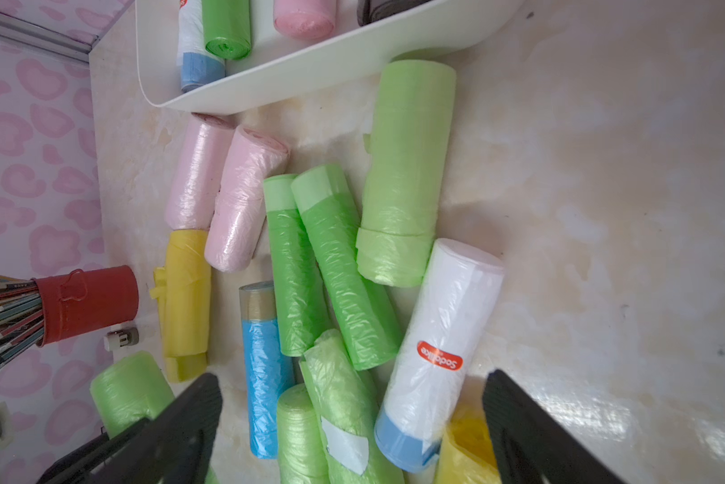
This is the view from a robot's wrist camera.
**How far am I from the red label at 435,356, measured at the fingertips? [centimeters] Reply in plain English.**
The gap between the jaw tips and the red label at 435,356 is about 11 centimetres.

